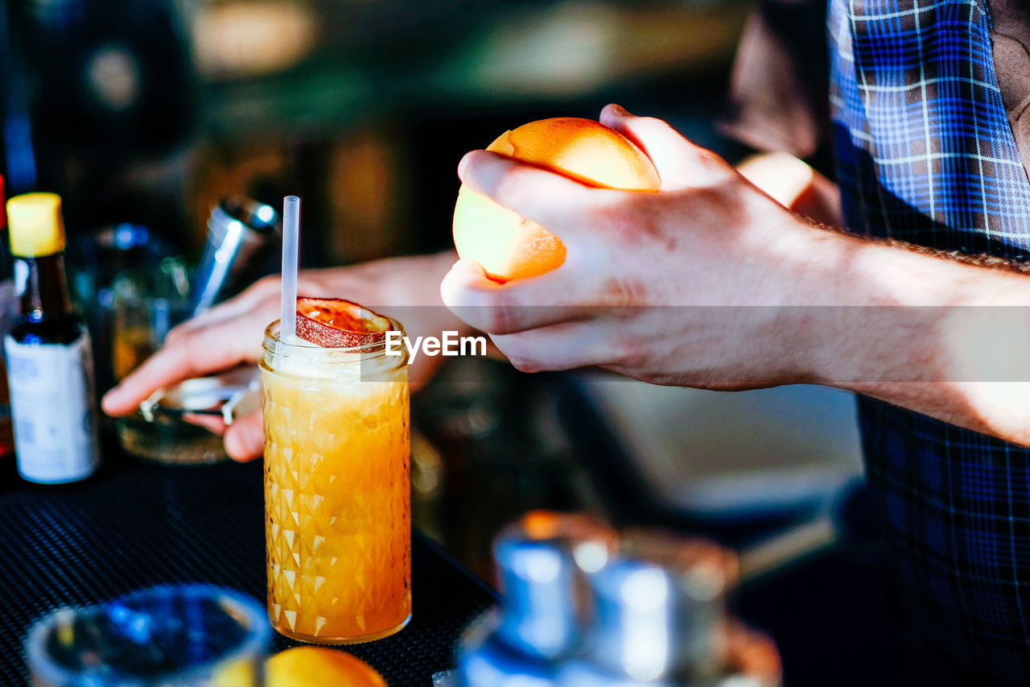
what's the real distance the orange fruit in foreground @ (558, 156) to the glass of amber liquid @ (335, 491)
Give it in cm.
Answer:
18.2
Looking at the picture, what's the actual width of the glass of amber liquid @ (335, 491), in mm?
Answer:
65
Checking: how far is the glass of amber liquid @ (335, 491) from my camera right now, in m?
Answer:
0.680
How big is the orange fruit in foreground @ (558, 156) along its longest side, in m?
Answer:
0.091
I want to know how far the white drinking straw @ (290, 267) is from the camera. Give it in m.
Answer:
0.667
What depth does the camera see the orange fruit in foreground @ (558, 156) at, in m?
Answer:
0.678
